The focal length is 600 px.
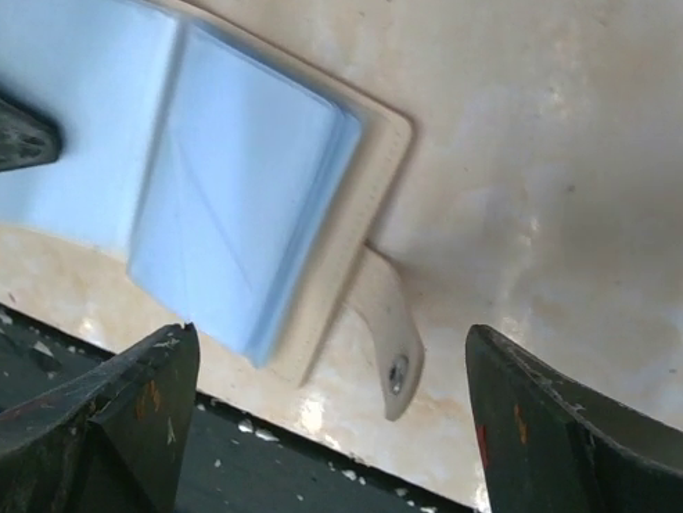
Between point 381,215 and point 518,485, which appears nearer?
point 518,485

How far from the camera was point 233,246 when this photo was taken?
19.8cm

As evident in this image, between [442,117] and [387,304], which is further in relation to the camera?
[387,304]

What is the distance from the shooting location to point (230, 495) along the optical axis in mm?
244

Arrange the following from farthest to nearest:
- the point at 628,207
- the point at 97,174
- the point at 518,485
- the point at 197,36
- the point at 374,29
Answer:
the point at 97,174
the point at 197,36
the point at 374,29
the point at 628,207
the point at 518,485

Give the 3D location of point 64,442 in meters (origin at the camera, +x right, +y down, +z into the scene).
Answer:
(-0.036, 0.024, 0.078)

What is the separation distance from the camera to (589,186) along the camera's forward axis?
14.9 centimetres

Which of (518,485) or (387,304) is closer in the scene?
(518,485)

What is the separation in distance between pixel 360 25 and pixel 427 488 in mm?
147

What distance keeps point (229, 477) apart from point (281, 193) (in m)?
0.126

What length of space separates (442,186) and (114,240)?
0.130 metres

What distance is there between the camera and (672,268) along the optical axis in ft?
0.475

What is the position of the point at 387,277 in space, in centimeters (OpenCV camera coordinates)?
(1.4, 0.7, 18.5)

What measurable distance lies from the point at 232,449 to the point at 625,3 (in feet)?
0.659

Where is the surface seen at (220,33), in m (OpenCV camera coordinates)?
(-0.038, -0.070, 0.188)

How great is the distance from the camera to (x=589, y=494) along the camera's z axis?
74 mm

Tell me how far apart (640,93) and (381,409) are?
0.121m

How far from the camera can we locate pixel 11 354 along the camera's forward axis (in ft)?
0.993

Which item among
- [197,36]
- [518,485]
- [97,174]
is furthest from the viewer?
[97,174]

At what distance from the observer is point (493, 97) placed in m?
0.155

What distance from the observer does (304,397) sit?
0.704 feet

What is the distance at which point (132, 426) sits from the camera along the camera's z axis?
10.2cm

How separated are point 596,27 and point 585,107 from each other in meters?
0.019
